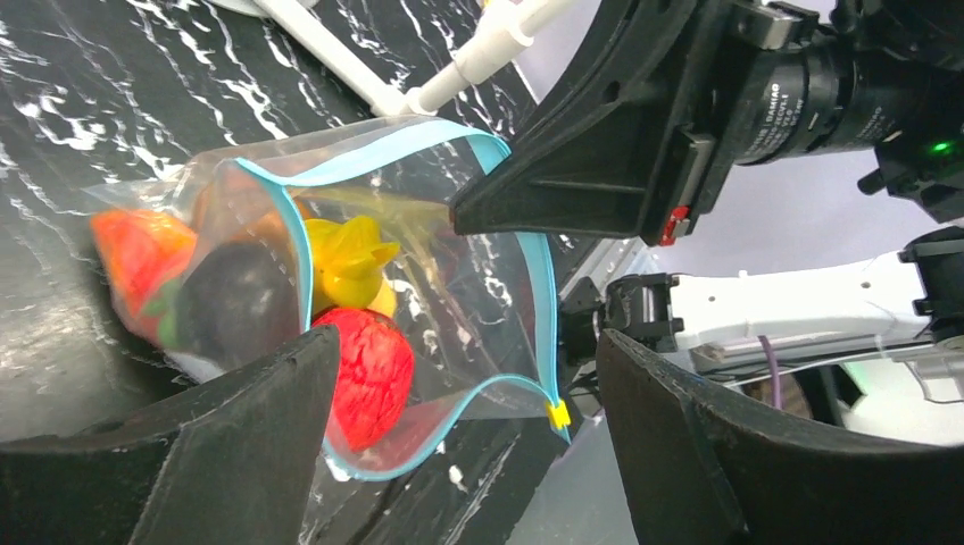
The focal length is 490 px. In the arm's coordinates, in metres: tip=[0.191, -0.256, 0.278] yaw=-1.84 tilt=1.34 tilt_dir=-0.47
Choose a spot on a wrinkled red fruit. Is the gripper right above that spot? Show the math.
Wrinkled red fruit: at (376, 371)
Going straight down, the gripper lands at: (219, 412)
Error right in the picture ≈ 0.021 m
Error up in the picture ≈ 0.005 m
Picture right, in the arm's axes = (cos(yaw), sin(yaw)) = (cos(-1.84), sin(-1.84)) = (-0.266, -0.964)
Picture up, in the arm's axes = (-sin(yaw), cos(yaw)) = (0.964, -0.266)
Move = error right × picture right + error up × picture up = 0.021 × (-0.266, -0.964) + 0.005 × (0.964, -0.266) = (-0.001, -0.022) m
Target = tip + move = (0.191, -0.256) + (-0.001, -0.022) = (0.190, -0.278) m
Distance to move = √((-0.001)² + (-0.022)²) = 0.022 m
Lined up (within 0.02 m)? 0.022 ≥ 0.02, so no
